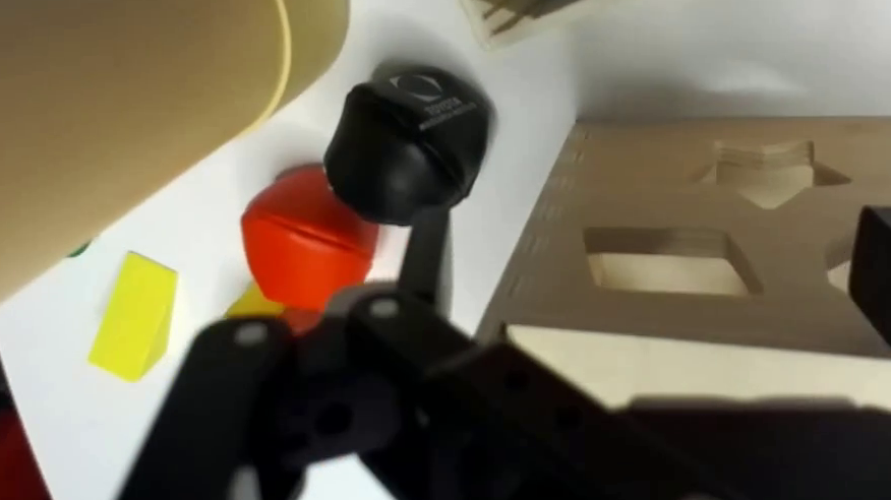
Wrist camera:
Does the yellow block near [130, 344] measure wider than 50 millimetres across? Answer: Nope
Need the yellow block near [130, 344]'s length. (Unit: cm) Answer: I'd guess 6.4 centimetres.
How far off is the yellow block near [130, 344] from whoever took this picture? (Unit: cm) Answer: I'd say 39.0 centimetres.
